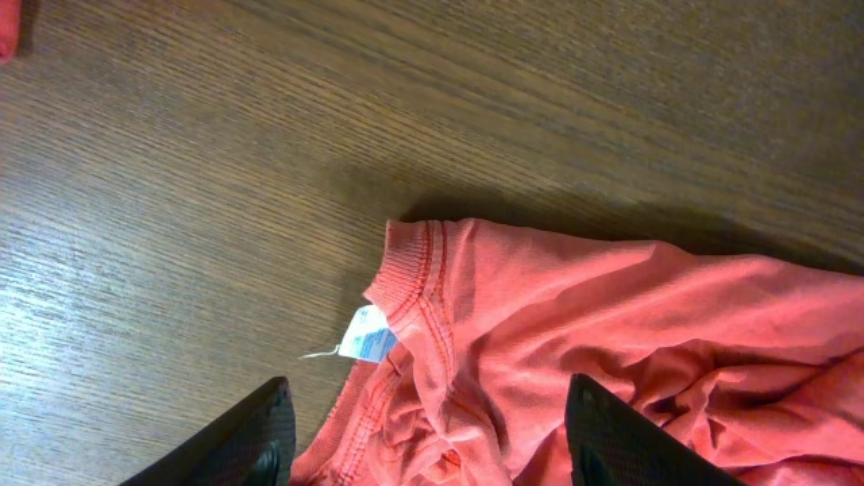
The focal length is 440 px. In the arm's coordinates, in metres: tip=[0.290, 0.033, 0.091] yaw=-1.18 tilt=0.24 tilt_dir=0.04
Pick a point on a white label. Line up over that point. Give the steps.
White label: at (370, 339)
Spot straight below the gripper: (414, 285)
Offset right in the image ≈ -0.019 m
Offset up in the image ≈ -0.033 m
Image right, in the arm's axes = (cos(yaw), sin(yaw)) = (cos(-1.18), sin(-1.18)) = (0.381, -0.925)
Image up, in the arm's axes = (-sin(yaw), cos(yaw)) = (0.925, 0.381)
Move = offset right * image right + offset up * image up = -0.019 * (0.381, -0.925) + (-0.033) * (0.925, 0.381) = (-0.038, 0.005) m
New position = tip + move = (0.290, 0.033) + (-0.038, 0.005) = (0.252, 0.038) m
Distance to move = sqrt((-0.038)^2 + 0.005^2) = 0.038 m
Lined up before moving (within 0.02 m)? 0.038 >= 0.02, so no
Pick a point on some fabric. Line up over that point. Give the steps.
Fabric: at (718, 338)
Spot straight below the gripper: (414, 285)
Offset right in the image ≈ 0.138 m
Offset up in the image ≈ -0.032 m
Image right, in the arm's axes = (cos(yaw), sin(yaw)) = (cos(-1.18), sin(-1.18)) = (0.381, -0.925)
Image up, in the arm's axes = (-sin(yaw), cos(yaw)) = (0.925, 0.381)
Move = offset right * image right + offset up * image up = 0.138 * (0.381, -0.925) + (-0.032) * (0.925, 0.381) = (0.023, -0.140) m
New position = tip + move = (0.290, 0.033) + (0.023, -0.140) = (0.313, -0.107) m
Distance to move = sqrt(0.023^2 + (-0.140)^2) = 0.142 m
Lined up before moving (within 0.02 m)? 0.142 >= 0.02, so no
